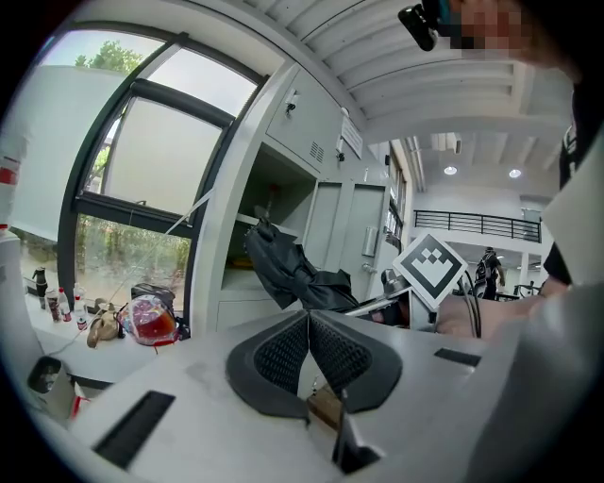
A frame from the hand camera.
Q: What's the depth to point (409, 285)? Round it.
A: It's about 5 in away.
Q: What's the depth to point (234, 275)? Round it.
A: Its depth is about 19 in.
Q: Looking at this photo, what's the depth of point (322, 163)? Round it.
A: It's about 21 in away.
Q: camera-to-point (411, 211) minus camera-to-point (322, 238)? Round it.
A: 177 in.
